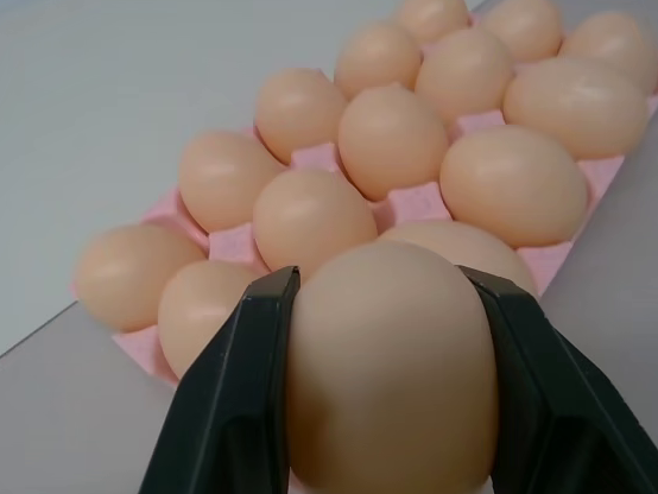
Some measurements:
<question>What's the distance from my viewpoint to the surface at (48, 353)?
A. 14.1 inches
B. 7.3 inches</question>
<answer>B</answer>
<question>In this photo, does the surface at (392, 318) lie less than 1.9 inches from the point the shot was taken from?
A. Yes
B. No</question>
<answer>B</answer>
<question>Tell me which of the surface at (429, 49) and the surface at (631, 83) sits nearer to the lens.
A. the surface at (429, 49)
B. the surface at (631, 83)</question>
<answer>B</answer>
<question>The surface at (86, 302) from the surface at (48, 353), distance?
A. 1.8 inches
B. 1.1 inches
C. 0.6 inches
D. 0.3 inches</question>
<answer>A</answer>
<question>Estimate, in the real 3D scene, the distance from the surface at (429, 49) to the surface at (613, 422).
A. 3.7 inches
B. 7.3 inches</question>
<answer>B</answer>
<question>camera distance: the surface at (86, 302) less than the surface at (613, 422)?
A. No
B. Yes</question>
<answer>A</answer>
